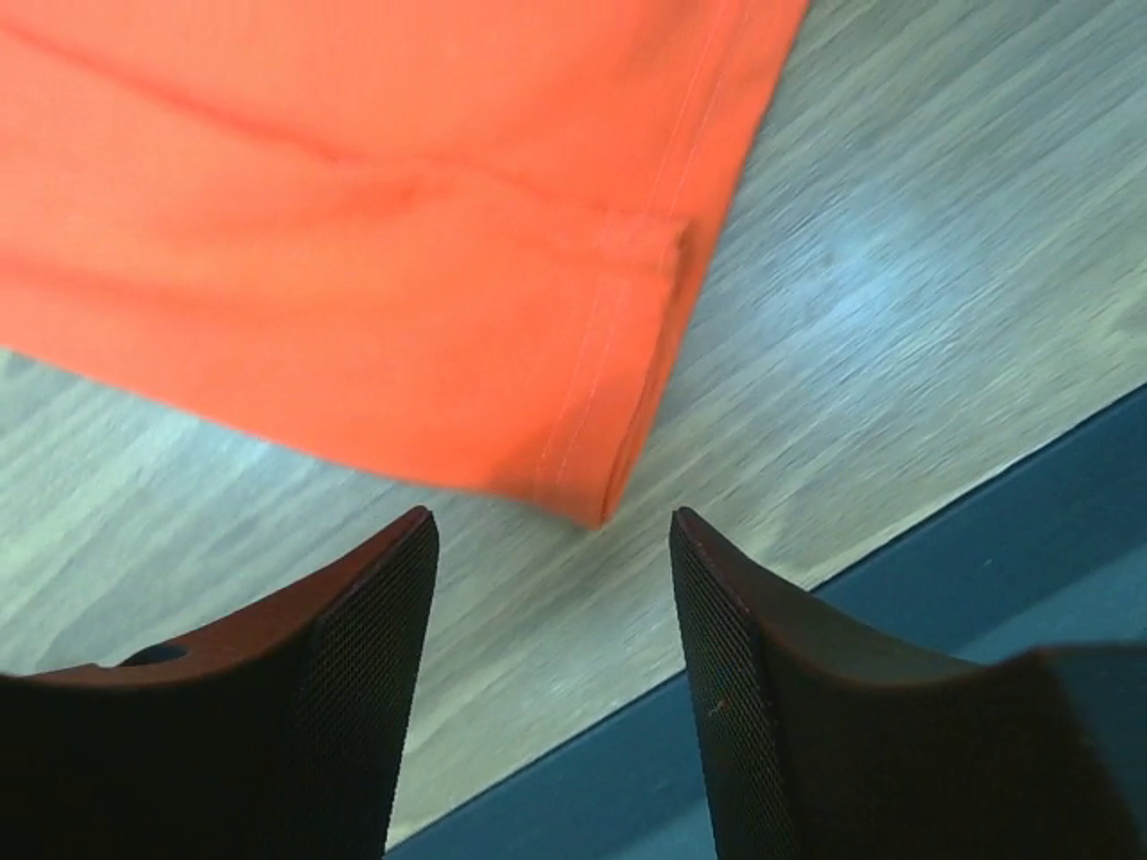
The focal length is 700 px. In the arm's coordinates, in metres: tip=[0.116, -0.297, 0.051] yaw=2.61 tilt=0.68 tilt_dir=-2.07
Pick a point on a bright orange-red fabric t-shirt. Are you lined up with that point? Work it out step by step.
Bright orange-red fabric t-shirt: pixel (400, 240)
Spot straight below the gripper: (561, 469)
Offset right in the image ≈ -0.039 m
Offset up in the image ≈ 0.060 m
Image right, in the arm's axes = (cos(yaw), sin(yaw)) = (cos(2.61), sin(2.61)) = (-0.862, 0.507)
Image up, in the arm's axes = (-sin(yaw), cos(yaw)) = (-0.507, -0.862)
Move = offset right * image right + offset up * image up = -0.039 * (-0.862, 0.507) + 0.060 * (-0.507, -0.862) = (0.003, -0.071) m
New position = tip + move = (0.116, -0.297) + (0.003, -0.071) = (0.119, -0.368) m
Distance to move = sqrt(0.003^2 + (-0.071)^2) = 0.071 m
Lined up (within 0.02 m)? 0.071 >= 0.02, so no
